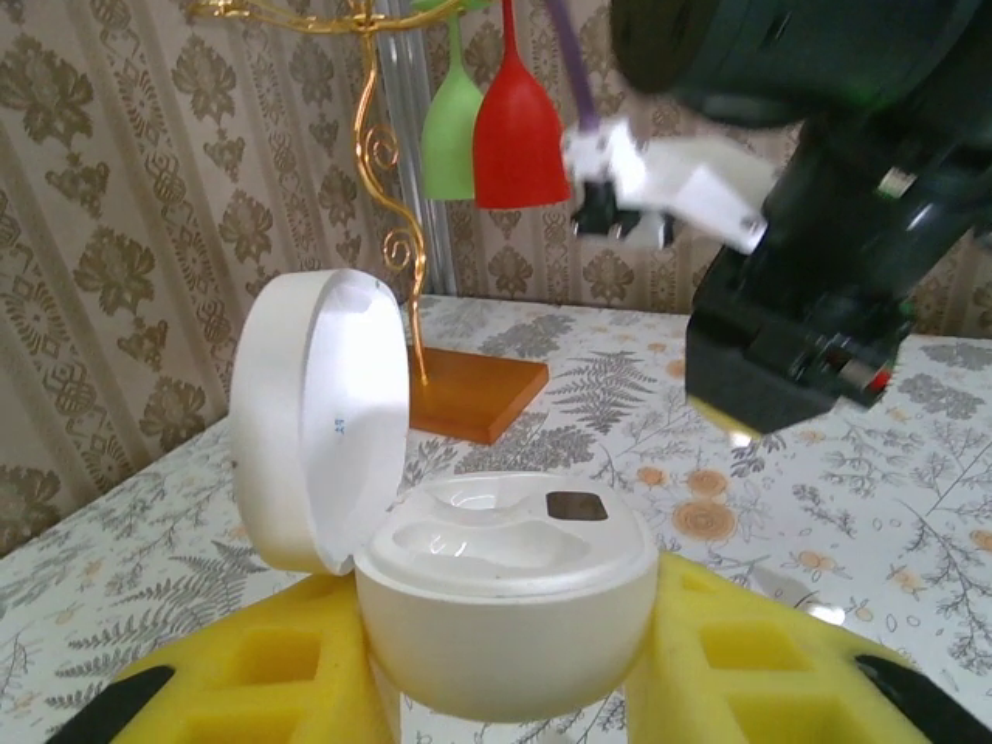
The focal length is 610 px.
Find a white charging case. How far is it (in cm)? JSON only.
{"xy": [504, 597], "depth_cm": 6.2}
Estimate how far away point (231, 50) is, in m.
0.567
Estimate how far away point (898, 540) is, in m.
0.362
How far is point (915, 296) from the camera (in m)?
0.636
